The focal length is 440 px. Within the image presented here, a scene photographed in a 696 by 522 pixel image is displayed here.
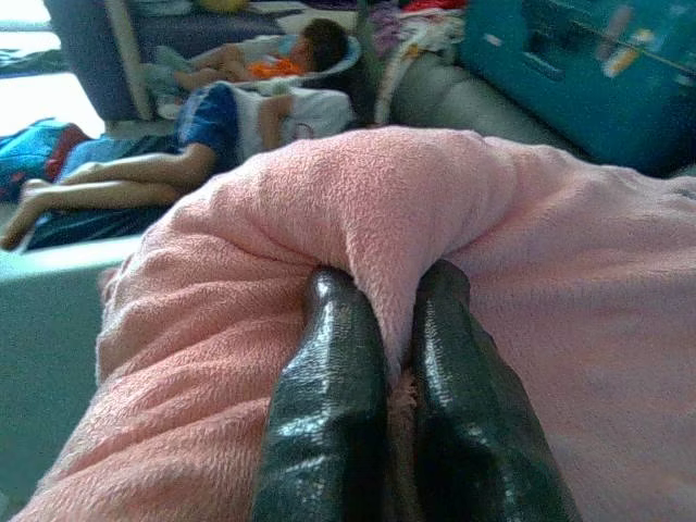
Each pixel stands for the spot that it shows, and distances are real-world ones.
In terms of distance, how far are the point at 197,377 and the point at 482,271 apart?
6.9 centimetres

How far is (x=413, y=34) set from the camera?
1.158m

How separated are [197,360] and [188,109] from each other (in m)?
0.989

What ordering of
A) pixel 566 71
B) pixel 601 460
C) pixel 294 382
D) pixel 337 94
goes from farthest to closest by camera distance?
pixel 337 94
pixel 566 71
pixel 601 460
pixel 294 382

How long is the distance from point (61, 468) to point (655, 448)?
0.362 feet

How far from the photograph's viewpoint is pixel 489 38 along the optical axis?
942 mm

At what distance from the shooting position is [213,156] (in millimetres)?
921

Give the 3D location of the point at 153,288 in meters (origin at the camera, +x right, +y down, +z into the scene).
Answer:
(-0.050, 0.007, 0.113)

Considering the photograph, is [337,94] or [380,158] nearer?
[380,158]

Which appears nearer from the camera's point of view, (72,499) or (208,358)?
(72,499)

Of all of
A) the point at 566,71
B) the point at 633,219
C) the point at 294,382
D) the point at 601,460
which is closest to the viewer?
the point at 294,382

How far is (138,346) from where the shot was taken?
100 mm

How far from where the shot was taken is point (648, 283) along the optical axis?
10.5 cm

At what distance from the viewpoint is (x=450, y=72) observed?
3.470ft

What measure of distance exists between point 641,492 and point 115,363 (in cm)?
11.1

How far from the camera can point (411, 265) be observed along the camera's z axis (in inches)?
3.02

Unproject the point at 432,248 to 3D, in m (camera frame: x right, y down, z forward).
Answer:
(0.016, -0.003, 0.085)

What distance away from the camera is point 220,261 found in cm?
11.2

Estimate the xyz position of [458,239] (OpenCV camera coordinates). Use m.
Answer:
(0.024, -0.005, 0.100)

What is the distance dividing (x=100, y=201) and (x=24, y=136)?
54.7 cm

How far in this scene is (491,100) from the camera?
0.947 meters

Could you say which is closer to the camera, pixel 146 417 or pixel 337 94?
pixel 146 417

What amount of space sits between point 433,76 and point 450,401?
1145 millimetres
